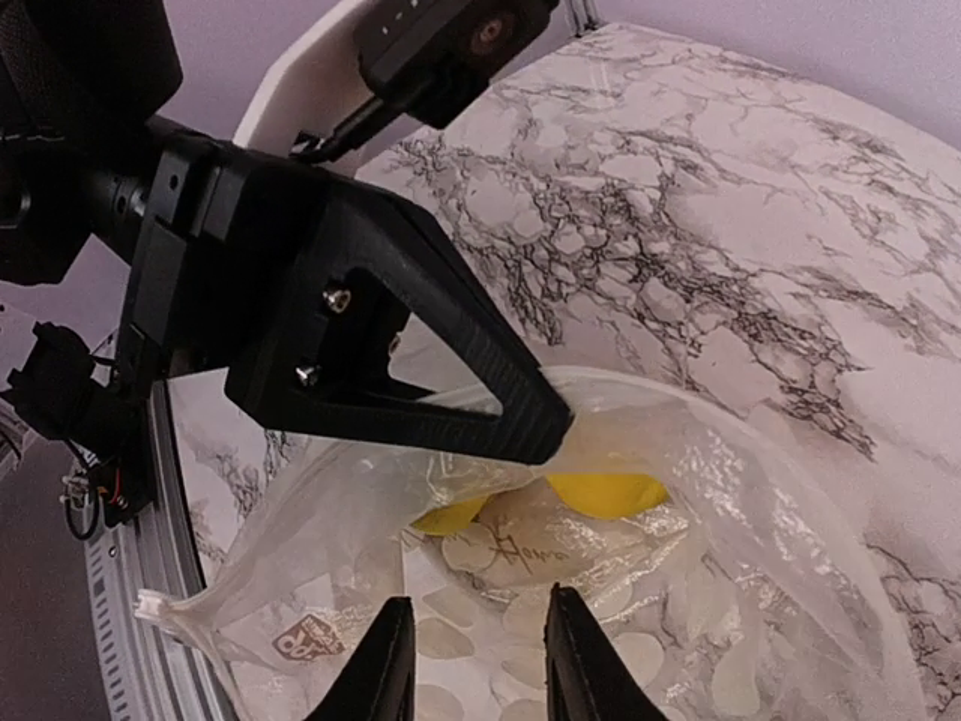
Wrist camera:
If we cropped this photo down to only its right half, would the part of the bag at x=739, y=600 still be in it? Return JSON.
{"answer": "yes"}
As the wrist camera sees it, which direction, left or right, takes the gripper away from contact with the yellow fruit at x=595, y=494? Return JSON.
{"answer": "left"}
